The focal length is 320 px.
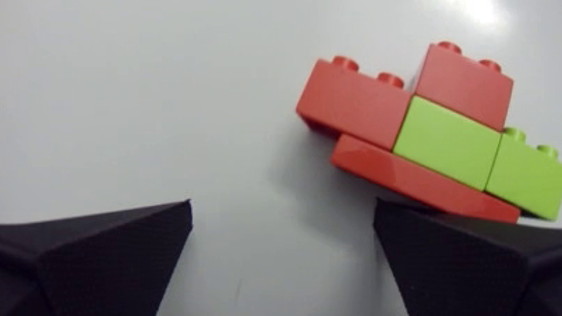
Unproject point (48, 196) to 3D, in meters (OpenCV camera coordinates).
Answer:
(-0.145, 0.028, 0.159)

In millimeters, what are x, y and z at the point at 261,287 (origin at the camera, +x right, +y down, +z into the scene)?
(-8, 54, 125)

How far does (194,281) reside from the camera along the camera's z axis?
132mm

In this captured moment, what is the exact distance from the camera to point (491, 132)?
0.263 feet

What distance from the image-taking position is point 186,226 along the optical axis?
0.371 feet

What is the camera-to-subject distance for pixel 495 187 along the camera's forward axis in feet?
0.261

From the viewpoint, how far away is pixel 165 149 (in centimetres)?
13.9

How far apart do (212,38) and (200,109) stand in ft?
0.112

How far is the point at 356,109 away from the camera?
0.092 m

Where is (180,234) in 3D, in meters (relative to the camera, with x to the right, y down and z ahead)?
(-0.035, 0.028, 0.107)

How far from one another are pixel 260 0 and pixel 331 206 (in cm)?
9.7

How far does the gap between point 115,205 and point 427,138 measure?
143 mm

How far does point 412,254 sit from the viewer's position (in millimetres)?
85

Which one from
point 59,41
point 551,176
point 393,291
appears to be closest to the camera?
point 551,176

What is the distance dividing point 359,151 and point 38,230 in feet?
0.281

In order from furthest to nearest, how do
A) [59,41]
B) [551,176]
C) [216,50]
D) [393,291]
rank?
[59,41] > [216,50] > [393,291] > [551,176]

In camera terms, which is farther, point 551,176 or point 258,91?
point 258,91

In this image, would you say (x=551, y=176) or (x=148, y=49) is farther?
(x=148, y=49)

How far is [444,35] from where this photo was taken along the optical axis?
0.372 ft

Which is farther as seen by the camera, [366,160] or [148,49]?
[148,49]

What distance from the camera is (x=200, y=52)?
0.139 meters

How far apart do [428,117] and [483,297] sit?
0.054 m

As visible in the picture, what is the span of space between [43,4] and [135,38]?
13.0 centimetres
